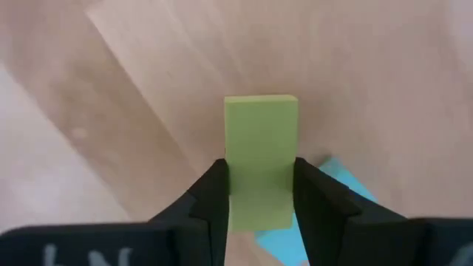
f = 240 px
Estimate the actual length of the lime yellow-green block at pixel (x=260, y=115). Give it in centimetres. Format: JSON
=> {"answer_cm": 5.7}
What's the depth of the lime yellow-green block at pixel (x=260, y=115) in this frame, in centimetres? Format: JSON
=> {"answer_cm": 9.0}
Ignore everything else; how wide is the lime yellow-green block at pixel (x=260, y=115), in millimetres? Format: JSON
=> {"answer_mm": 26}
